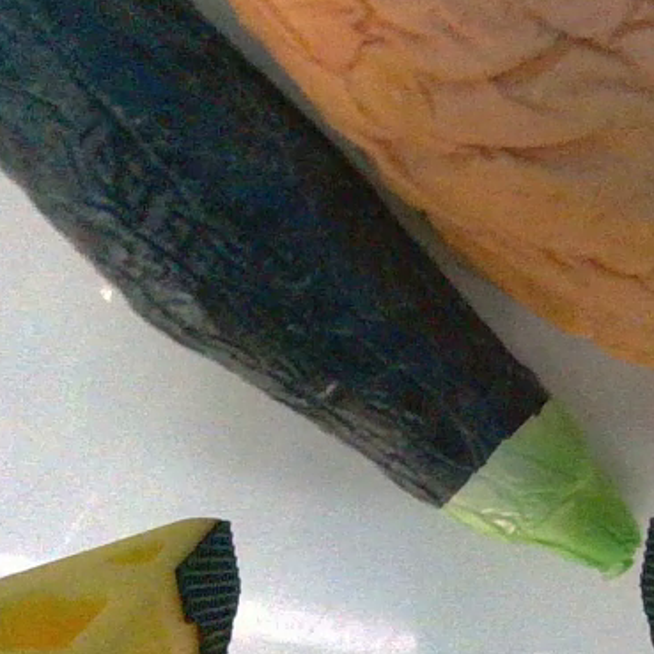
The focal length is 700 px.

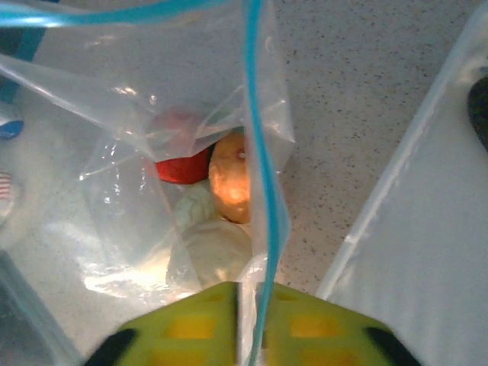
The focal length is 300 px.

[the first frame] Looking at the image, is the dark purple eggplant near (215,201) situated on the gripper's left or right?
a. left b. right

a. left

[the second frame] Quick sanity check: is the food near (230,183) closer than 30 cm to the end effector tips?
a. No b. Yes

b. Yes

